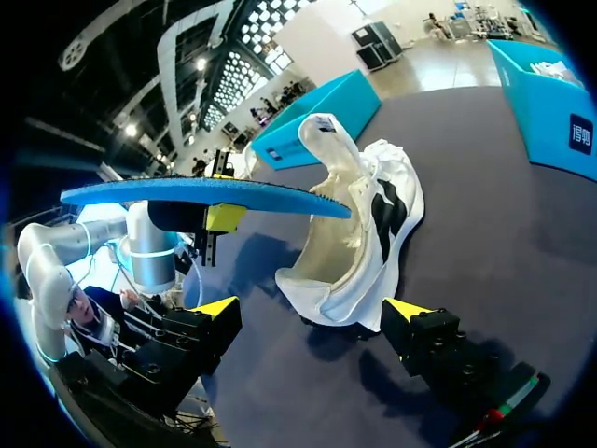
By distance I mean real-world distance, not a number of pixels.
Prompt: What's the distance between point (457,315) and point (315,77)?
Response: around 621.4 cm

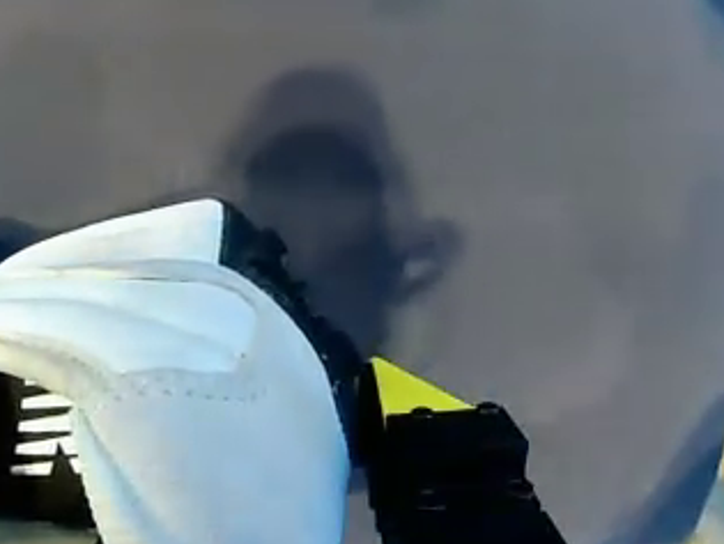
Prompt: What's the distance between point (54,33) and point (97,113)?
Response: around 5.9 cm

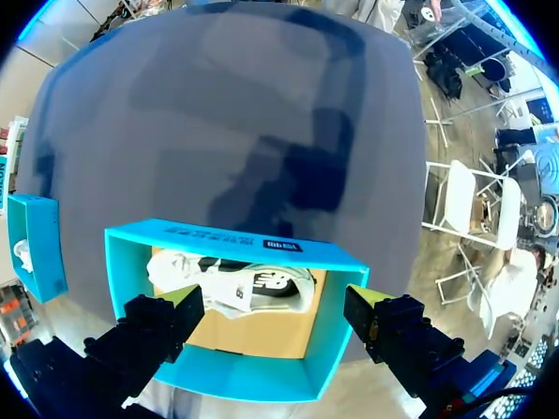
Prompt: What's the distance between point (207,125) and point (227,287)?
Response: around 29.3 cm

